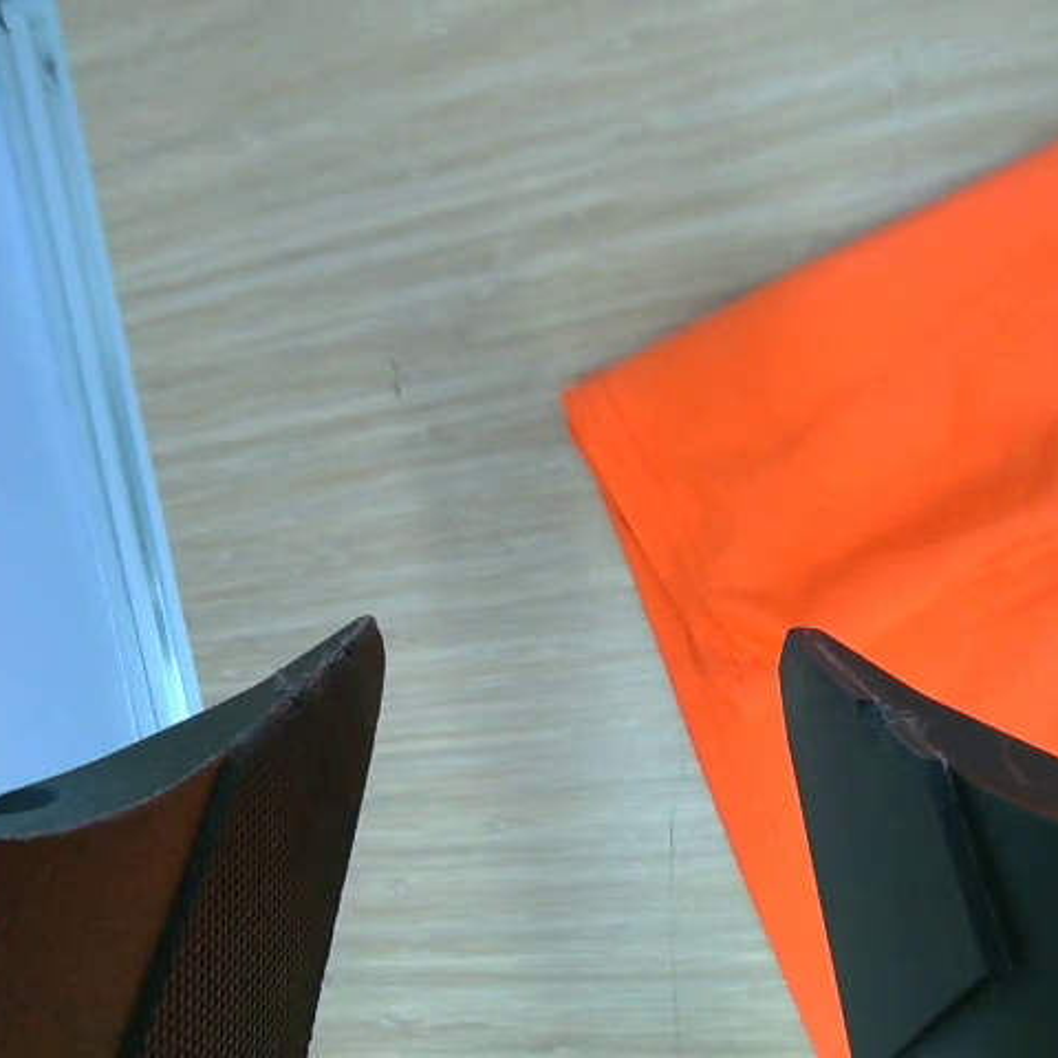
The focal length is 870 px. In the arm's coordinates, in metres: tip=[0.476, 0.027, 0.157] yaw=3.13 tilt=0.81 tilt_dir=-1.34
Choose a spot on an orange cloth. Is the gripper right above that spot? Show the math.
Orange cloth: pixel (995, 446)
Going straight down, the gripper lands at: (699, 550)
Offset right in the image ≈ 0.090 m
Offset up in the image ≈ 0.034 m
Image right, in the arm's axes = (cos(yaw), sin(yaw)) = (cos(3.13), sin(3.13)) = (-1.000, 0.012)
Image up, in the arm's axes = (-sin(yaw), cos(yaw)) = (-0.012, -1.000)
Move = offset right · image right + offset up · image up = 0.090 · (-1.000, 0.012) + 0.034 · (-0.012, -1.000) = (-0.090, -0.033) m
New position = tip + move = (0.476, 0.027) + (-0.090, -0.033) = (0.386, -0.006) m
Length of the move = √((-0.090)² + (-0.033)²) = 0.096 m
Lined up (within 0.02 m)? 0.096 ≥ 0.02, so no
